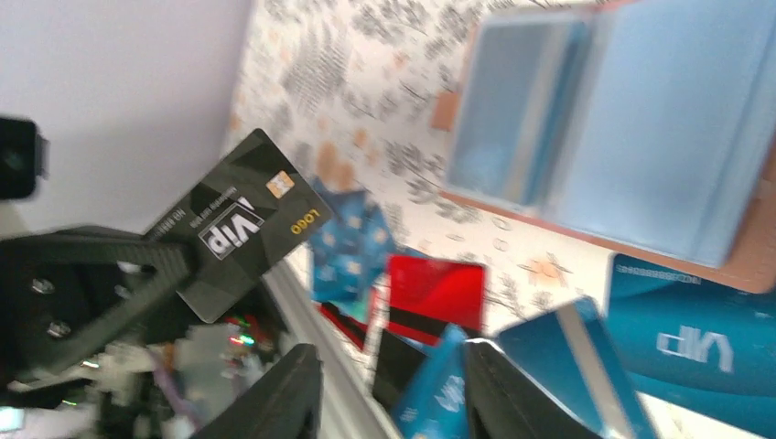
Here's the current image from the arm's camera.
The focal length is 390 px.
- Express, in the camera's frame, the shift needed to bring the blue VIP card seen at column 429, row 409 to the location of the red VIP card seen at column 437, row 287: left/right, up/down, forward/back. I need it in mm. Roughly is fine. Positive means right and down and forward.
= 6, -73, 6
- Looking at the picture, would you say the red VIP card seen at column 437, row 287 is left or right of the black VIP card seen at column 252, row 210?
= right
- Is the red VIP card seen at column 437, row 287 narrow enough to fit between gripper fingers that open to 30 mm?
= no
